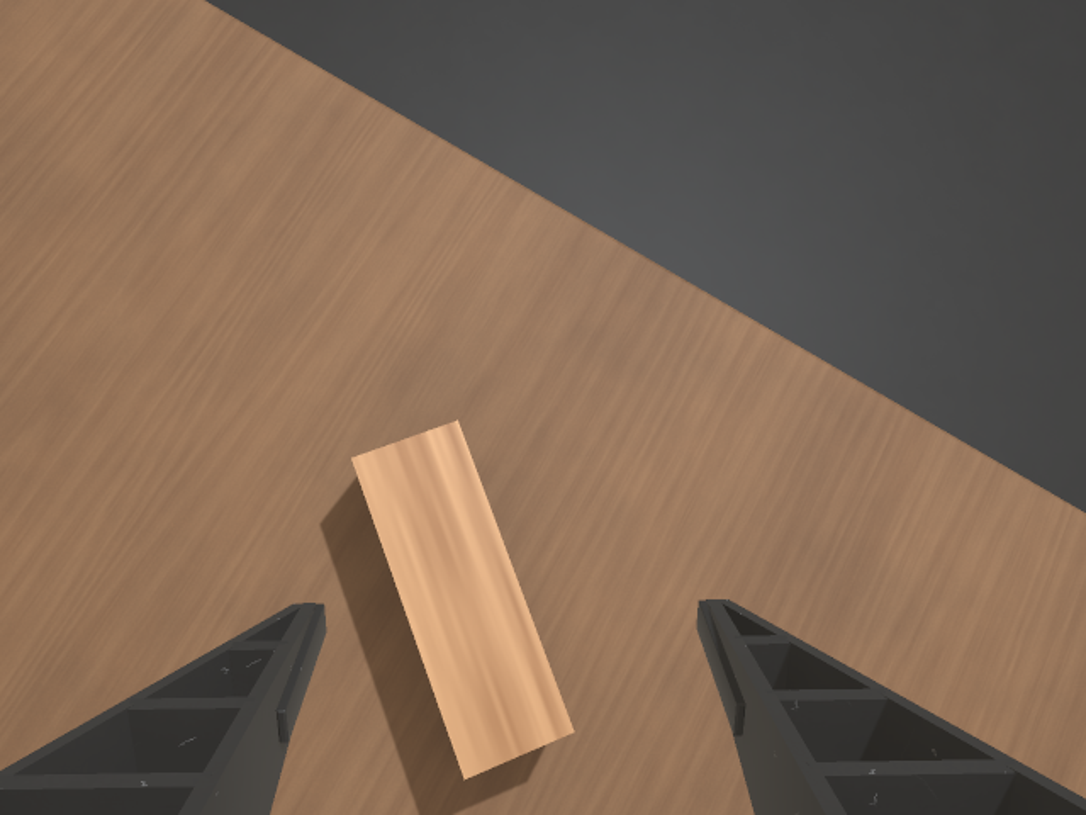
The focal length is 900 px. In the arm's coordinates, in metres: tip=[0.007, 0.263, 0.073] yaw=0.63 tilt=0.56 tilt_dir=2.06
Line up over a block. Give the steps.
Block: pixel (462, 598)
Going straight down, the gripper lands at: (474, 610)
Gap right in the picture ≈ -0.004 m
Gap up in the picture ≈ 0.004 m
Picture right, in the arm's axes = (cos(yaw), sin(yaw)) = (cos(0.63), sin(0.63)) = (0.808, 0.589)
Picture up, in the arm's axes = (-sin(yaw), cos(yaw)) = (-0.589, 0.808)
Move = gap right · picture right + gap up · picture up = -0.004 · (0.808, 0.589) + 0.004 · (-0.589, 0.808) = (-0.006, 0.001) m
Target = tip + move = (0.007, 0.263) + (-0.006, 0.001) = (0.001, 0.264) m
Distance to move = √((-0.006)² + 0.001²) = 0.006 m
Lined up to begin with (within 0.02 m)? 0.006 < 0.02, so yes
